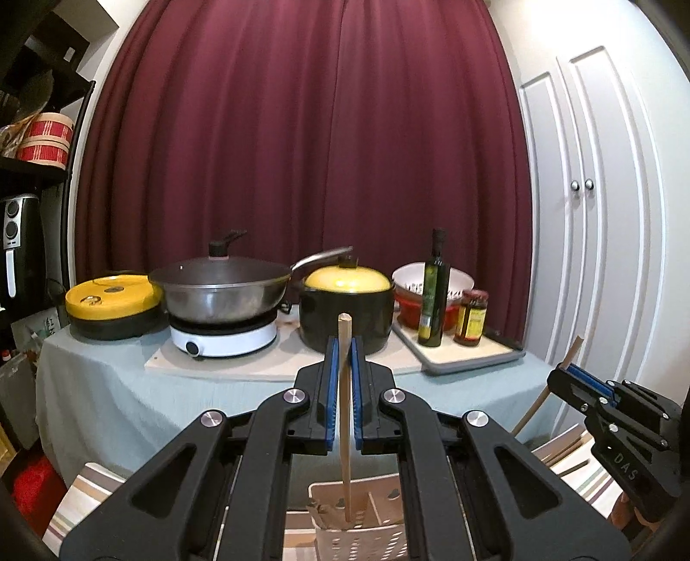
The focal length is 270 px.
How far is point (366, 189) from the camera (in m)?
0.871
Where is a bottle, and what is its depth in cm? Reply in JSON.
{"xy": [437, 271], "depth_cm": 55.2}
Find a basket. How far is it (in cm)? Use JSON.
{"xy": [372, 491], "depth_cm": 21.6}
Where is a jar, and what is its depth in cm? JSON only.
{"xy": [475, 300], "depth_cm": 56.1}
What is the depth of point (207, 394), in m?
0.397
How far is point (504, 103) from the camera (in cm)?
71.9
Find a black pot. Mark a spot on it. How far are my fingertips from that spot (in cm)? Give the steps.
Where the fingertips would meet: pixel (345, 348), depth ~ 13.1 cm
Black pot: pixel (370, 310), depth ~ 54.5 cm
Ahead = object depth - fingertip depth = 54.5 - 13.1 = 41.4 cm
Right of the fingertips ~ 5.1 cm
Down from the fingertips ~ 3.0 cm
Total distance = sqrt(ahead**2 + right**2 + down**2) = sqrt(41.4**2 + 5.1**2 + 3.0**2) = 41.8 cm
